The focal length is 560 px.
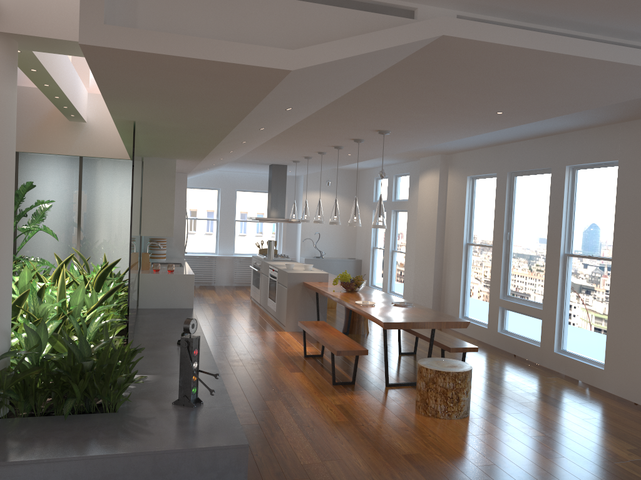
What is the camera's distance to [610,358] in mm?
5569

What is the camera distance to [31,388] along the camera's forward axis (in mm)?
3252

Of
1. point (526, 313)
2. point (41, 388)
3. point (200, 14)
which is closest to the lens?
point (200, 14)

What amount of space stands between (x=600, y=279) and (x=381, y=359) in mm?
2519

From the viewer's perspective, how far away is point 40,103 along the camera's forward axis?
23.1ft

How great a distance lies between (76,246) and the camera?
289 inches

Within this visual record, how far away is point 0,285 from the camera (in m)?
3.25

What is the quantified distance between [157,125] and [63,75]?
5.62 ft

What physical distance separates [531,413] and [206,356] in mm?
2862

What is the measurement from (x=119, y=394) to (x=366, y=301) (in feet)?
10.5

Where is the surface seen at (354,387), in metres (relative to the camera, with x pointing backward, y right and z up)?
(-5.33, 0.33, -1.42)

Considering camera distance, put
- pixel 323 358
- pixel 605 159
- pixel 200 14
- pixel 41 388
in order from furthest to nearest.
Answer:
pixel 323 358 > pixel 605 159 > pixel 41 388 > pixel 200 14

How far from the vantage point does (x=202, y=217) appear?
40.2 feet

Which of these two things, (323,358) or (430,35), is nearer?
(430,35)

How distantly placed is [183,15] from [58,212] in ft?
18.4

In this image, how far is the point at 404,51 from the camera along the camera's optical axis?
2835 millimetres

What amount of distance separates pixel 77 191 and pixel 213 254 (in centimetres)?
520

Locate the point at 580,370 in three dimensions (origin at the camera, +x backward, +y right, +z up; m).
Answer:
(-5.95, 2.79, -1.41)

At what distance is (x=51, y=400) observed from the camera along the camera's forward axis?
361 cm

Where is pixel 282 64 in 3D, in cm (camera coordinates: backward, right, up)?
(-245, -17, 78)

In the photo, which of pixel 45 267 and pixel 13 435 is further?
pixel 45 267

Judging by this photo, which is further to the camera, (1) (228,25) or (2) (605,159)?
(2) (605,159)

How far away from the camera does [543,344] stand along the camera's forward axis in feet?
21.4
